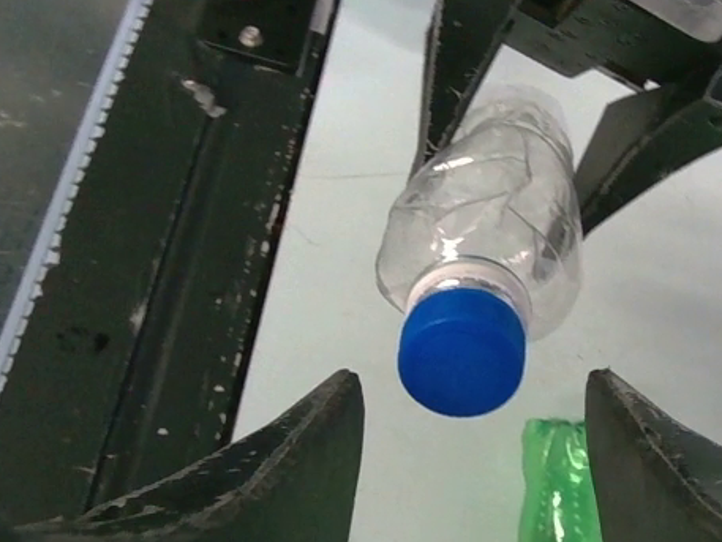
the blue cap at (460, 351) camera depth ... 14.8 cm
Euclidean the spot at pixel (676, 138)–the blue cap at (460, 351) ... 10.5 cm
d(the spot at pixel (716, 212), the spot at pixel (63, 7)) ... 50.3 cm
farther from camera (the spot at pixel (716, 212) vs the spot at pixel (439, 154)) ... the spot at pixel (716, 212)
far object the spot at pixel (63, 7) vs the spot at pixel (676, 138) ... the spot at pixel (63, 7)
